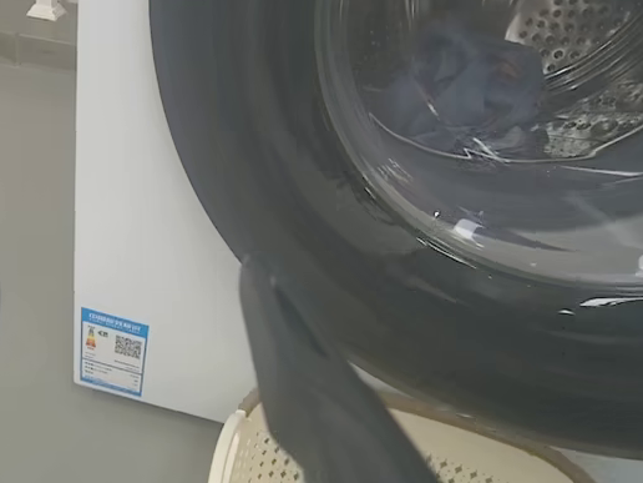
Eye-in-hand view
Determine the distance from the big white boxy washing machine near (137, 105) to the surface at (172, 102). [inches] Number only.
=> 1.9
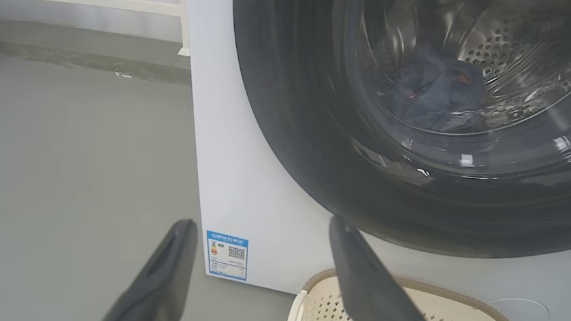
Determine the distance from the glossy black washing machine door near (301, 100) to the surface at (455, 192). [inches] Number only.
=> 7.0
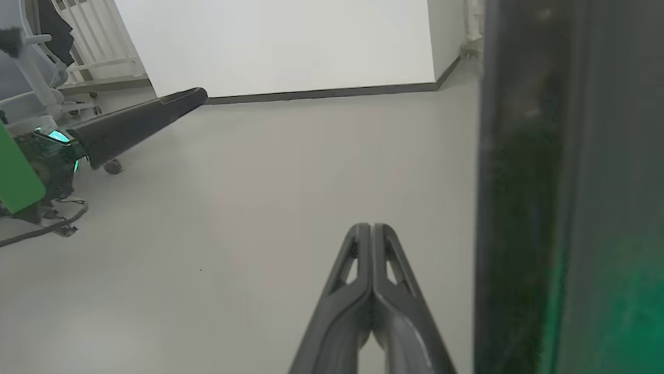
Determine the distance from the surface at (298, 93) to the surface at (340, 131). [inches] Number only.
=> 17.2
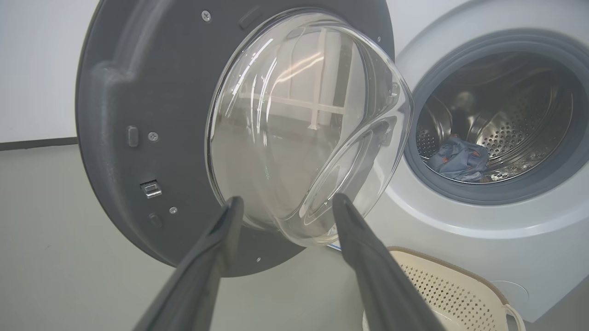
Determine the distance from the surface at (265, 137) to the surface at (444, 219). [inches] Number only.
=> 19.5
